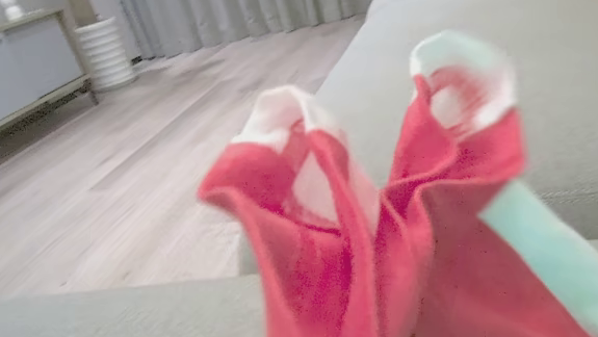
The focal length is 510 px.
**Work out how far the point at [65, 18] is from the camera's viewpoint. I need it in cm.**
approx. 298.6 cm

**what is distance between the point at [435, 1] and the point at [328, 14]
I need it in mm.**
approx. 2553 mm

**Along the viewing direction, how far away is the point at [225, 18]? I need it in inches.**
approx. 151.5 in

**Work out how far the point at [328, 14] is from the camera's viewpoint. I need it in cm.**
approx. 365.3 cm

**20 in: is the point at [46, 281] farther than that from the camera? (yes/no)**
yes

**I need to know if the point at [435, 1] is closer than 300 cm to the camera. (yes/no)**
yes

